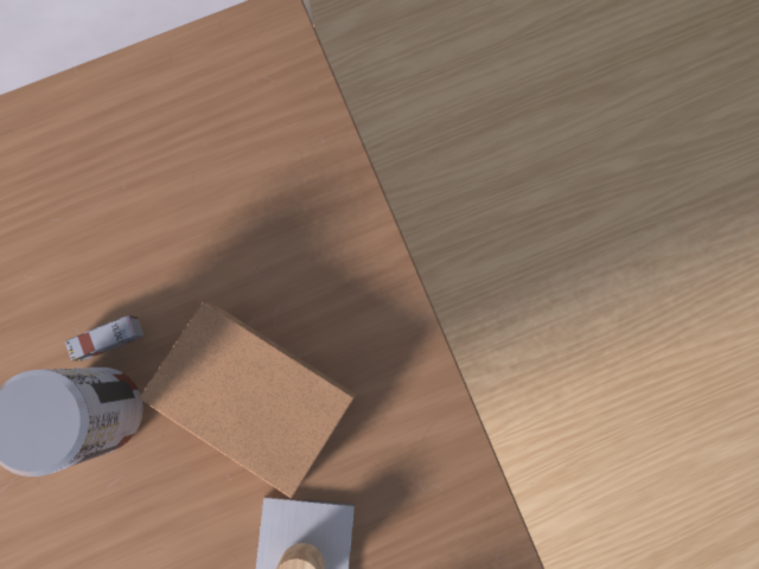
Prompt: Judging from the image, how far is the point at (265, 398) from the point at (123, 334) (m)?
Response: About 0.138 m

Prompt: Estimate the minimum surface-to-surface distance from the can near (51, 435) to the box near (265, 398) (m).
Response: About 0.013 m

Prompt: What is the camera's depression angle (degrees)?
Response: About 83°

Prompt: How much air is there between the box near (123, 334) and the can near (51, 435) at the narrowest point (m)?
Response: About 0.009 m

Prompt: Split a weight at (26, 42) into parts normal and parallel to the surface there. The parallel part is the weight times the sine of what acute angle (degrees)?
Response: About 90°

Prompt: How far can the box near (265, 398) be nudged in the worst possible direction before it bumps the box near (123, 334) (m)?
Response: About 0.039 m

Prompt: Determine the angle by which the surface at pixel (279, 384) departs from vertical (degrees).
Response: About 90°

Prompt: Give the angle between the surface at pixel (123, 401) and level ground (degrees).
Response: About 90°

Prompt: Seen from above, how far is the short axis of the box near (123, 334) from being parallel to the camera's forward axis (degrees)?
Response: About 22°

